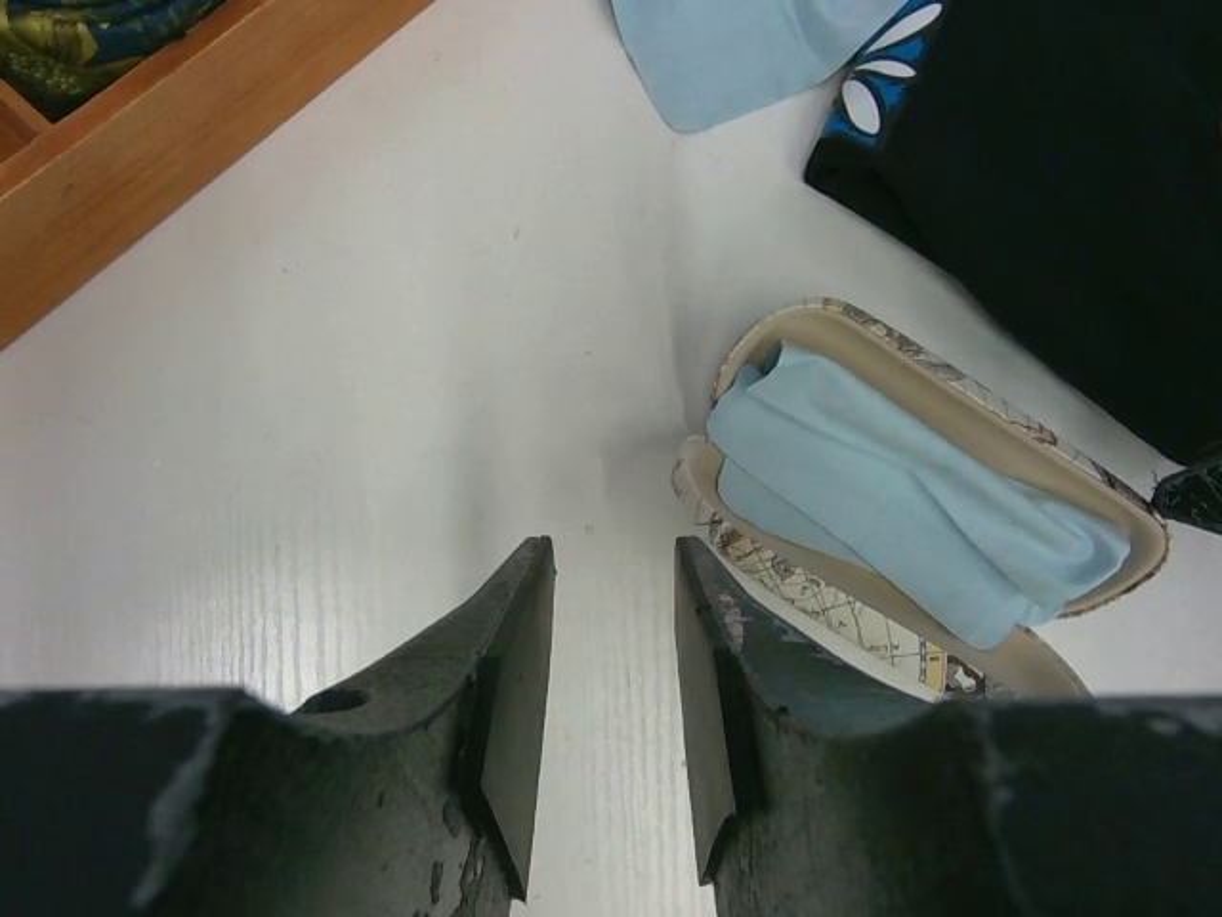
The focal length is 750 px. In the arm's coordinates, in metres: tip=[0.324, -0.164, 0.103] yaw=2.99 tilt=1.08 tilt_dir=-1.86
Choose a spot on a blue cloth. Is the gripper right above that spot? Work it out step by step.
Blue cloth: at (833, 469)
Going straight down, the gripper lands at: (542, 568)
Error right in the picture ~ 0.086 m
Error up in the picture ~ 0.030 m
Picture right, in the arm's axes = (cos(yaw), sin(yaw)) = (cos(2.99), sin(2.99)) = (-0.989, 0.151)
Picture up, in the arm's axes = (-sin(yaw), cos(yaw)) = (-0.151, -0.989)
Move = error right * picture right + error up * picture up = 0.086 * (-0.989, 0.151) + 0.030 * (-0.151, -0.989) = (-0.090, -0.017) m
New position = tip + move = (0.324, -0.164) + (-0.090, -0.017) = (0.234, -0.181) m
Length of the move = sqrt((-0.090)**2 + (-0.017)**2) = 0.092 m
Lined up (within 0.02 m)? 0.092 >= 0.02, so no
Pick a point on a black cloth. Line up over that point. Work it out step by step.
Black cloth: at (1045, 157)
Going straight down, the gripper lands at: (542, 568)
Error right in the picture ~ 0.183 m
Error up in the picture ~ 0.152 m
Picture right, in the arm's axes = (cos(yaw), sin(yaw)) = (cos(2.99), sin(2.99)) = (-0.989, 0.151)
Picture up, in the arm's axes = (-sin(yaw), cos(yaw)) = (-0.151, -0.989)
Move = error right * picture right + error up * picture up = 0.183 * (-0.989, 0.151) + 0.152 * (-0.151, -0.989) = (-0.204, -0.123) m
New position = tip + move = (0.324, -0.164) + (-0.204, -0.123) = (0.120, -0.287) m
Length of the move = sqrt((-0.204)**2 + (-0.123)**2) = 0.238 m
Lined up already (within 0.02 m)? 0.238 >= 0.02, so no
